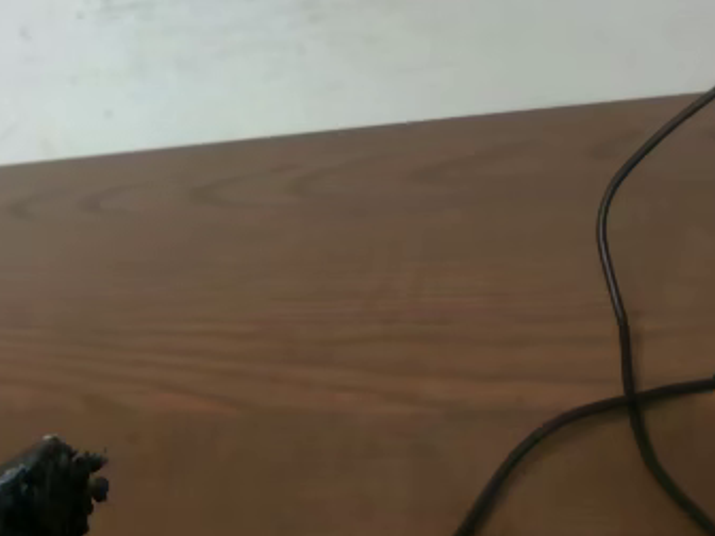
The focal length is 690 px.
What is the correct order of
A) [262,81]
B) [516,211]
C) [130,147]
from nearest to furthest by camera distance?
[516,211]
[262,81]
[130,147]

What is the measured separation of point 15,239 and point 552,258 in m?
0.430

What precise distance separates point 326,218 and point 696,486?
1.004ft

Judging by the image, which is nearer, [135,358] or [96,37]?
[135,358]

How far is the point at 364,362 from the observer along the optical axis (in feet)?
1.197

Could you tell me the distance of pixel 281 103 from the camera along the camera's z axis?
639mm

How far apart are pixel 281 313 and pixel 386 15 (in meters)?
0.290

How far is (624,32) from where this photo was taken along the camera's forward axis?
20.72 inches

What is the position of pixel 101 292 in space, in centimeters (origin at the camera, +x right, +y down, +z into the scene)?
(-17.3, 1.6, 48.2)

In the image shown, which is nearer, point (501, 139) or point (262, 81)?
point (501, 139)

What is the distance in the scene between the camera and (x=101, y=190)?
24.62 inches

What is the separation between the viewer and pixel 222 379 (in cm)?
37.9

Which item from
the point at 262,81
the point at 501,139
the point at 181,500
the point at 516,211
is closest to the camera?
the point at 181,500

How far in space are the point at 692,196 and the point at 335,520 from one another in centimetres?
29.6

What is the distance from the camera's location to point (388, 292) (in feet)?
1.348

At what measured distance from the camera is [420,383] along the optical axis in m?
0.344

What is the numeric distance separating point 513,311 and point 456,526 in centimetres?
13.2

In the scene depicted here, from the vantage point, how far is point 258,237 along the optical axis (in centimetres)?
49.7

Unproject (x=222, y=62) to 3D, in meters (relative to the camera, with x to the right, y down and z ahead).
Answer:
(-0.123, -0.188, 0.631)

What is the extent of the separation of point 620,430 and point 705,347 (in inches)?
2.62

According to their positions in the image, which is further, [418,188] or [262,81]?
[262,81]

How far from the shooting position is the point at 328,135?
62.0 centimetres

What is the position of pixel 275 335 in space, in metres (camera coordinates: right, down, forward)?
(-0.046, 0.038, 0.400)
